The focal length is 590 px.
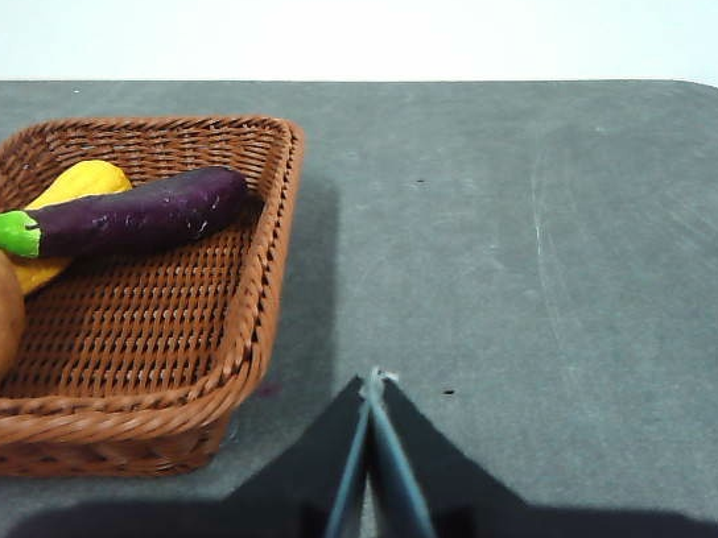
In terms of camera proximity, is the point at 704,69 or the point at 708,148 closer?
the point at 708,148

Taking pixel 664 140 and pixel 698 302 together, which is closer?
pixel 698 302

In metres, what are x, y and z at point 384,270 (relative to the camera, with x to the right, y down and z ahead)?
(0.016, 0.001, 0.376)

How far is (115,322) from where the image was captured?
0.31 meters

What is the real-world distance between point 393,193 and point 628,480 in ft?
0.91

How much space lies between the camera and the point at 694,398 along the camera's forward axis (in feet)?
0.94

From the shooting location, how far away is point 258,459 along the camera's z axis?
0.849ft

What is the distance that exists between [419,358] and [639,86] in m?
0.55

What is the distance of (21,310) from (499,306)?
24.4 centimetres

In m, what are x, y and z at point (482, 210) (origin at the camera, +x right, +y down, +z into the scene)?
(0.092, -0.044, 0.442)

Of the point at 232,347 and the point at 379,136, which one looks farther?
the point at 379,136

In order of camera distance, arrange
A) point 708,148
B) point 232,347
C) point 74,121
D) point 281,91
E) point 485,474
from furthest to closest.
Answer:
point 281,91
point 708,148
point 74,121
point 232,347
point 485,474

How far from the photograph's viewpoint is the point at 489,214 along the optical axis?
0.44m

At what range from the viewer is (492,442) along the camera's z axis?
0.870 ft

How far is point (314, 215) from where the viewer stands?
43.4 cm

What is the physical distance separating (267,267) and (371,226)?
179 millimetres

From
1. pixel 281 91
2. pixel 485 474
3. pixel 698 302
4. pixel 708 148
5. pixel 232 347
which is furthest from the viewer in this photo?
pixel 281 91

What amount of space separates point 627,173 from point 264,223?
0.34 metres

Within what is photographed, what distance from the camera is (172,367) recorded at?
0.945 ft

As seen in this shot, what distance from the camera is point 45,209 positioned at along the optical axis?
301 mm

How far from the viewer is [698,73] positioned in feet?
2.28

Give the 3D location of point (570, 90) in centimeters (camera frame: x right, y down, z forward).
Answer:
(24.1, -20.4, 67.5)

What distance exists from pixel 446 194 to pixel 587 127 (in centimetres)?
21.4
